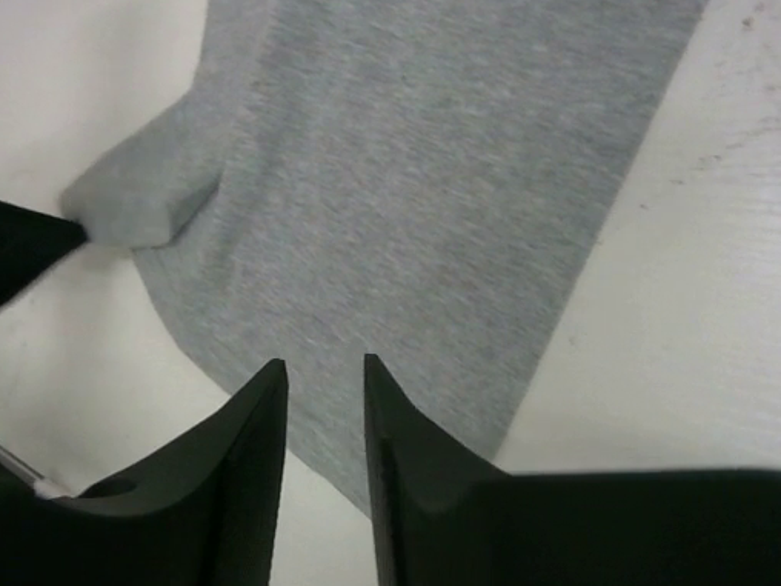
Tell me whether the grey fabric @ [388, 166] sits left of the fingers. no
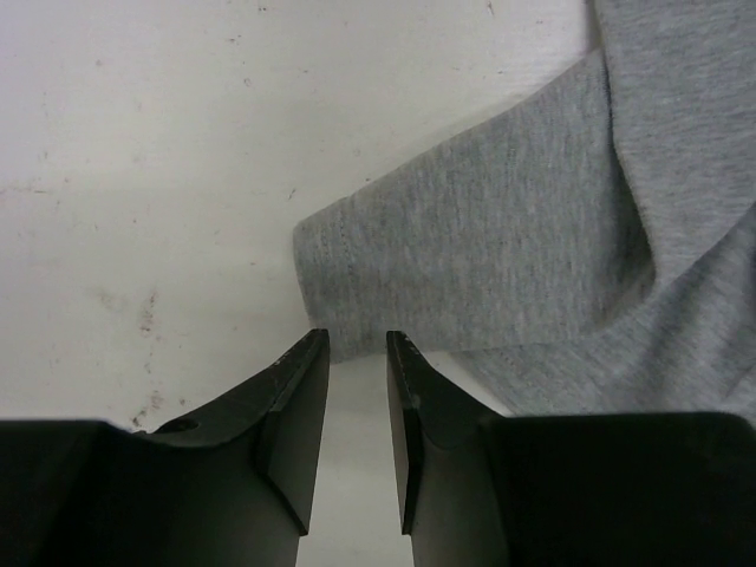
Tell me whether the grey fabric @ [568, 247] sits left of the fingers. no
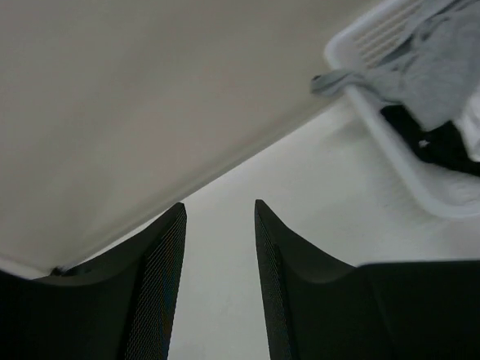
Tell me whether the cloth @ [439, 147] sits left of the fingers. no
